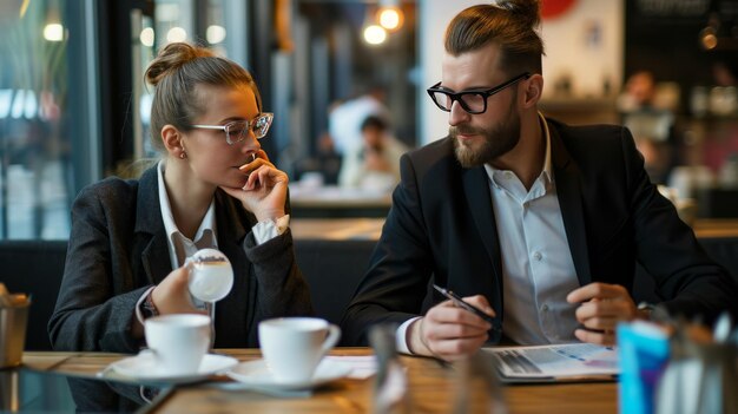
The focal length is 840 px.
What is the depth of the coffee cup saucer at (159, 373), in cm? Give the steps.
Opposite edges: (107, 366), (235, 366)
True size ~ 21.6 cm
Size in pixels = 235 - 107 = 128 px
Distance = focal length * true size / size in pixels = 840 * 21.6 / 128 = 141.8 cm
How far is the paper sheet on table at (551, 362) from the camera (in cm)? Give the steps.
Opposite edges: (496, 365), (617, 360)
True size ~ 22.1 cm
Size in pixels = sqrt((617 - 496)**2 + (365 - 360)**2) = 121 px
Distance = focal length * true size / size in pixels = 840 * 22.1 / 121 = 153.4 cm
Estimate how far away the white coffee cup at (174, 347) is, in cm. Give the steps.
Opposite edges: (145, 339), (211, 339)
True size ~ 10.6 cm
Size in pixels = 211 - 145 = 66 px
Distance = focal length * true size / size in pixels = 840 * 10.6 / 66 = 134.9 cm
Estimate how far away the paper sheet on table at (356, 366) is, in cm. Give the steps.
Opposite edges: (325, 358), (375, 358)
True size ~ 9.1 cm
Size in pixels = 375 - 325 = 50 px
Distance = focal length * true size / size in pixels = 840 * 9.1 / 50 = 152.9 cm
